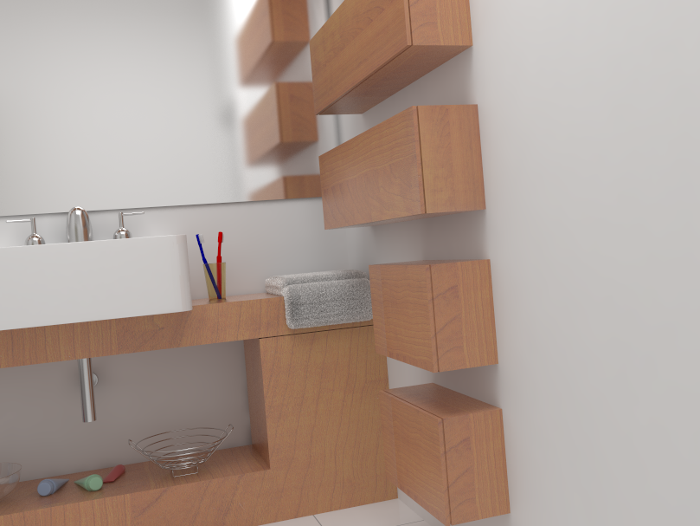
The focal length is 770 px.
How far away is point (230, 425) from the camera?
2773 mm

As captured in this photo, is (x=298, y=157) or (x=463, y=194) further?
(x=298, y=157)

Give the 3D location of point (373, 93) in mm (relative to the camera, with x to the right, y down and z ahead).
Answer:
(69, -499, 2245)

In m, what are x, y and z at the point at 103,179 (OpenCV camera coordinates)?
(-0.84, -0.28, 2.64)

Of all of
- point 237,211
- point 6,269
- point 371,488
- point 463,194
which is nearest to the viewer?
point 463,194

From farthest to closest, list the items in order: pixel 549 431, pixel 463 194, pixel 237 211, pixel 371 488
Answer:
pixel 237 211
pixel 371 488
pixel 463 194
pixel 549 431

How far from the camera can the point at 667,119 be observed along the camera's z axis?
45.8 inches

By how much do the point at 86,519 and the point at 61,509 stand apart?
8 centimetres

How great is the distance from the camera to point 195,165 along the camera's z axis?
2.73 meters

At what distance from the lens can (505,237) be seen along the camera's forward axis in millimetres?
1696

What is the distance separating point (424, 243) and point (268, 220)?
0.83 metres

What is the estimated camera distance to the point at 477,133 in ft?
5.80

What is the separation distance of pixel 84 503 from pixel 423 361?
118 cm

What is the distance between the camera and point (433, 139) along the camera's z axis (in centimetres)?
174

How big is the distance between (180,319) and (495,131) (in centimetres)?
117

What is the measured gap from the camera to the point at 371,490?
2.55 metres

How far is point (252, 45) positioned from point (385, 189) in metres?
1.13

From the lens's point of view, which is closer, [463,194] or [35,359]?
[463,194]

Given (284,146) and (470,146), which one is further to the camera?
(284,146)

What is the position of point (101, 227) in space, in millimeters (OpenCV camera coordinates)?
(-847, -122, 2648)

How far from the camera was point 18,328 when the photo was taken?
2.24 metres

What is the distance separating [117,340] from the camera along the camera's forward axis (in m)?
2.32

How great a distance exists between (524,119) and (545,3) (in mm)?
233
